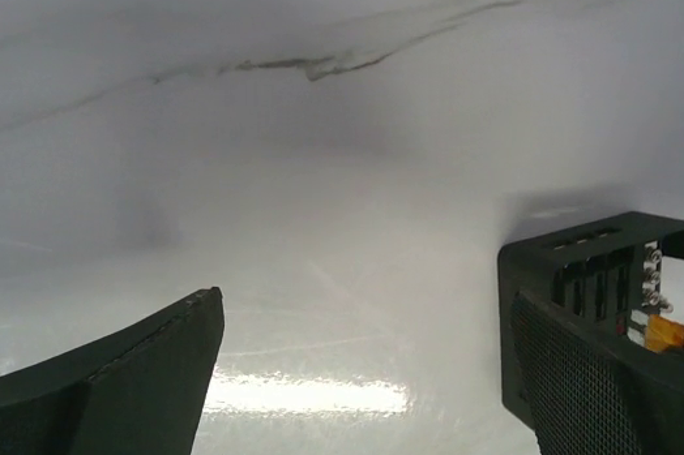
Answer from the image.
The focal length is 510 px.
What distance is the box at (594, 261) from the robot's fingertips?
Approximately 11.2 centimetres.
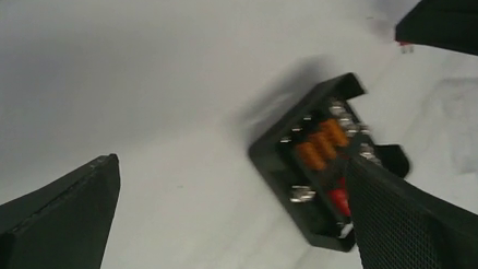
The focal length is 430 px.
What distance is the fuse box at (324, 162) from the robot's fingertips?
Approximately 13.1 centimetres.
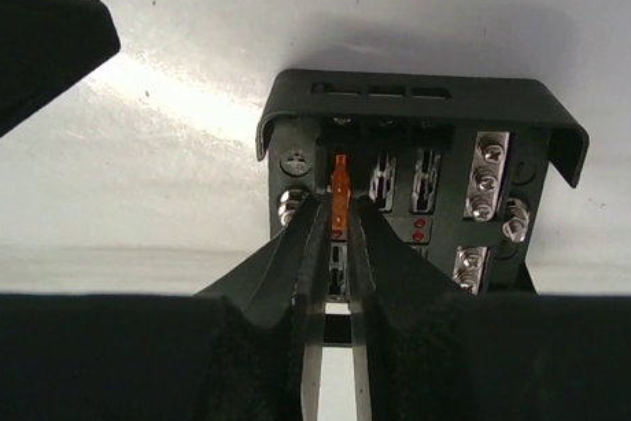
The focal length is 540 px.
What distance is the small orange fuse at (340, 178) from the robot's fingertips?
Approximately 0.8 centimetres.
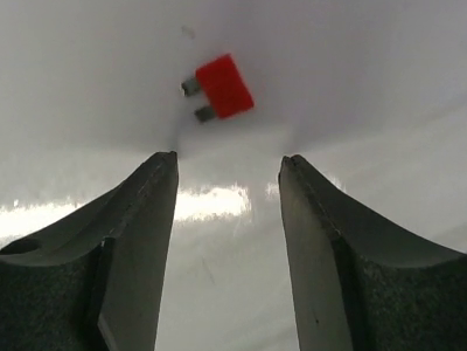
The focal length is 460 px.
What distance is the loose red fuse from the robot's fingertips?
Approximately 2.4 centimetres.
